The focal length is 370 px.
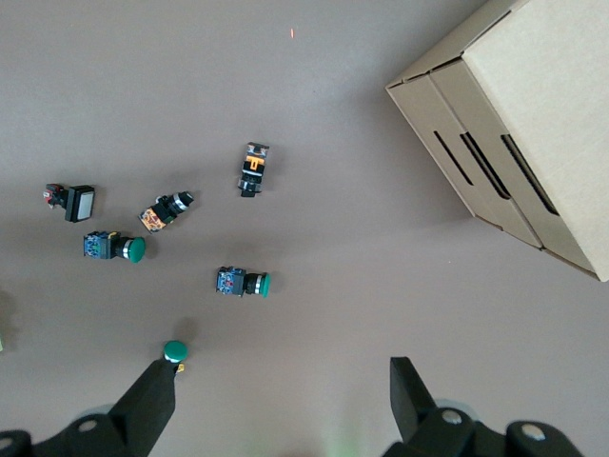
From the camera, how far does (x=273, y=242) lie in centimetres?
57.2

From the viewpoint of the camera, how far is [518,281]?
1.983ft

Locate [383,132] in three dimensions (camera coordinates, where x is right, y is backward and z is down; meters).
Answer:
(0.112, -0.532, -0.141)

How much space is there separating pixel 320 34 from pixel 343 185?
0.683ft

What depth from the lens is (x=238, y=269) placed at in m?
0.570

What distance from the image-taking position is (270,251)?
575mm

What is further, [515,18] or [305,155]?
[305,155]

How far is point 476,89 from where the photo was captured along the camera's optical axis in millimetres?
292

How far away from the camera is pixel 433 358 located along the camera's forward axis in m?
0.639

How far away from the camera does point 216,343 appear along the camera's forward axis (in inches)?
24.26

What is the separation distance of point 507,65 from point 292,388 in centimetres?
57.6

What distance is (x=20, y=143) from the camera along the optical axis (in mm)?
518

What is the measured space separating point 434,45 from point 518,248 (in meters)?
0.340

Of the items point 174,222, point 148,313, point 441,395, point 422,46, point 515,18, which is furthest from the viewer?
point 441,395

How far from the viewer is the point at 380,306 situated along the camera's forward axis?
1.994ft

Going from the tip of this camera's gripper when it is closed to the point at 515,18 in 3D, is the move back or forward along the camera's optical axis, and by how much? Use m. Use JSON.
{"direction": "forward", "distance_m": 0.105}

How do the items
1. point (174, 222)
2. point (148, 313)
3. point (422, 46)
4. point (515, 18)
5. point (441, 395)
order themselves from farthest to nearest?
point (441, 395) → point (148, 313) → point (174, 222) → point (422, 46) → point (515, 18)

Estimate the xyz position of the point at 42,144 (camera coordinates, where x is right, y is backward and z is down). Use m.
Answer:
(-0.377, -0.519, -0.122)

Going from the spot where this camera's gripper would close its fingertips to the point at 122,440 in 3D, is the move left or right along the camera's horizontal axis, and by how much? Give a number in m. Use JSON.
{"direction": "left", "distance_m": 0.041}

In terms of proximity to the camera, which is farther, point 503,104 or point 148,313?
point 148,313

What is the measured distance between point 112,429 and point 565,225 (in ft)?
1.170

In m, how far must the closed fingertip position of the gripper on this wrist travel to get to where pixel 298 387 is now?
0.528

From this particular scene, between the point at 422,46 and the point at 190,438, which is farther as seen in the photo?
the point at 190,438

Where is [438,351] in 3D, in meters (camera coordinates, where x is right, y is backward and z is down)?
(0.228, -0.636, 0.211)

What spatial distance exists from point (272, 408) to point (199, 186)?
413mm

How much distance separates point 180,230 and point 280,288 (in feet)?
0.590

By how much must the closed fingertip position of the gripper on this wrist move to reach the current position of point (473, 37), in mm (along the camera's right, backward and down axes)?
(139, -118, -208)
